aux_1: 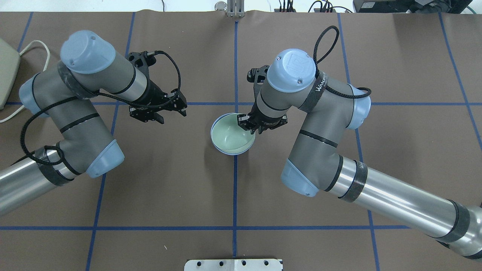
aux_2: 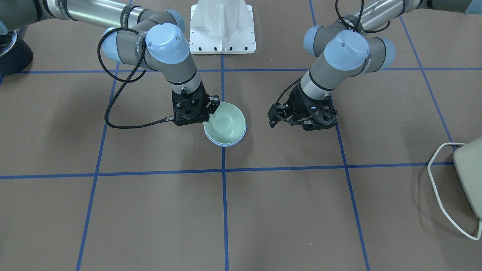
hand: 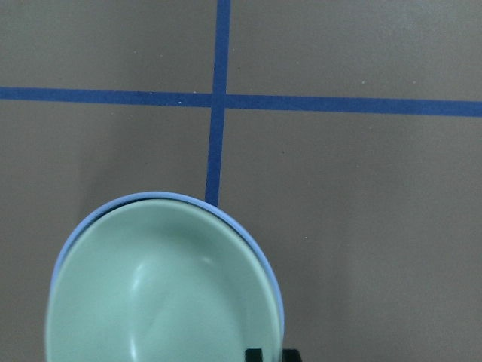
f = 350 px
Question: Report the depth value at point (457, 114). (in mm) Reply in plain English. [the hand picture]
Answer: Roughly 226 mm.

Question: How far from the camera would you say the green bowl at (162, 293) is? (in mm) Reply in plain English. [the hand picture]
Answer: Its depth is about 213 mm.

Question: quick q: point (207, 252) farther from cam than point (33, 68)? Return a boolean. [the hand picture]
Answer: False

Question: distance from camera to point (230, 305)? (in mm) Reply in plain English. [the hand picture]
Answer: Approximately 208 mm.

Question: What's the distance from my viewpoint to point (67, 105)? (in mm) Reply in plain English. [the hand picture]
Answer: Estimated at 269 mm.

